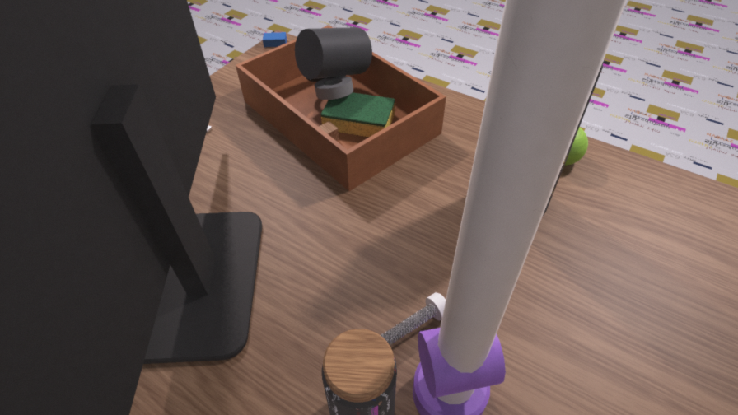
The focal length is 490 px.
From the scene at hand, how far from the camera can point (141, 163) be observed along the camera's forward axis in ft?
1.431

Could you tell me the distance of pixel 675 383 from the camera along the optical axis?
53.3 centimetres

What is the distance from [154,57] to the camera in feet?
1.765

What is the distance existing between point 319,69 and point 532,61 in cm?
61.4

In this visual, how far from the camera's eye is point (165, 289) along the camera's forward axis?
611 millimetres

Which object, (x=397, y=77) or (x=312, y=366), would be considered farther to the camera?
(x=397, y=77)

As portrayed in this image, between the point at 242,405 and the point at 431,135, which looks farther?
the point at 431,135

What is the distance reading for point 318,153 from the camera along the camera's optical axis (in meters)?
0.748

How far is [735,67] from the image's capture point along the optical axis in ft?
7.296

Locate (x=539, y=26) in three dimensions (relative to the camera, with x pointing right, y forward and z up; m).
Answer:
(0.066, 0.189, 0.070)

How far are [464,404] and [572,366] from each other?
0.148 m

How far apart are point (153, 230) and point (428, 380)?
316mm

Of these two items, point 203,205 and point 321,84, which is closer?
point 203,205

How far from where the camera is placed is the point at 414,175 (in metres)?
0.751

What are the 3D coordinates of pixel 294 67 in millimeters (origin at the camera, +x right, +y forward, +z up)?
(-139, 907, 260)

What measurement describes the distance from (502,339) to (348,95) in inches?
18.56

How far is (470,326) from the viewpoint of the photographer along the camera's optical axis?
36.7 centimetres
